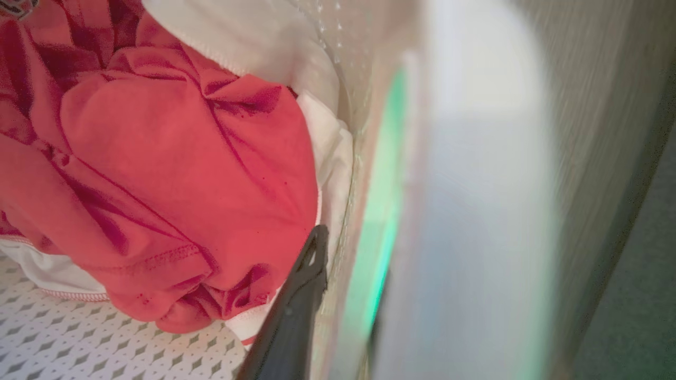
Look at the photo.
Prompt: Let me know the depth of point (157, 119).
Response: 133 mm

Prompt: How far from the camera would you say point (99, 159) is?
Response: 134 mm

Prompt: Where along the depth axis is point (616, 24), counting from the camera?
Response: 139 mm

Prompt: What is the depth value of point (585, 162)?
Response: 158 mm

Prompt: Guess how far point (609, 16) is from the lens.
Response: 139 mm

Prompt: Could you estimate how far point (65, 120) is from the camera?
Response: 132 mm

Prompt: please estimate depth for point (110, 193)
Response: 132 mm

